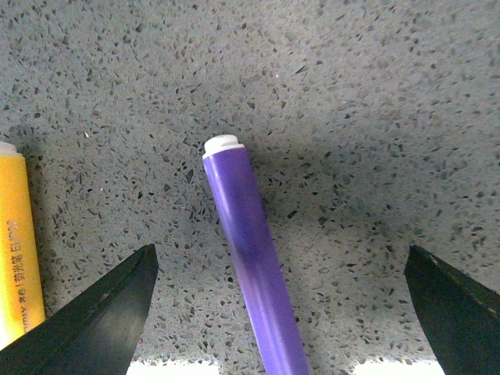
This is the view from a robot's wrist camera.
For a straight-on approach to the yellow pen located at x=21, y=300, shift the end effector 9.1 cm left and 2.0 cm down.
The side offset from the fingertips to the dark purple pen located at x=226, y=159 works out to 1.6 cm left.
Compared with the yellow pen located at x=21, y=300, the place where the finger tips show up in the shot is higher.
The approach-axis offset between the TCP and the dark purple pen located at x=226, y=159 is 1.5 cm.
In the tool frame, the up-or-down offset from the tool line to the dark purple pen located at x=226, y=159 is 2.8 cm up.
